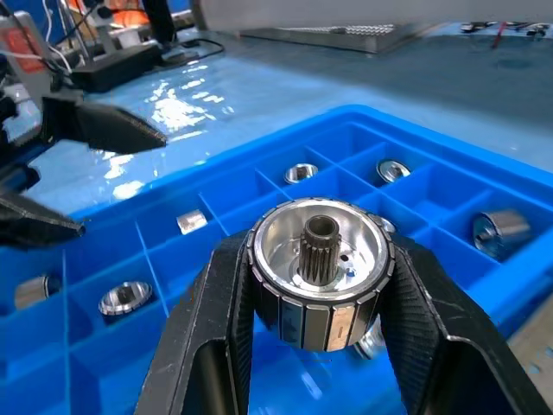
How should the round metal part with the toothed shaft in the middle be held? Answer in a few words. Firmly by its outer rim
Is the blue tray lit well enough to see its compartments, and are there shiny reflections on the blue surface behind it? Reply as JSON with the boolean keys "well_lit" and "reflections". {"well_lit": true, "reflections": true}
How much is the width of the metal roller @ (317, 269)? Give it in centimeters. 3.1
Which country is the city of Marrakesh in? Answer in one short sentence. Marrakesh is in Morocco.
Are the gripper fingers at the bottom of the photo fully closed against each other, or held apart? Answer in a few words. Held apart, around a part
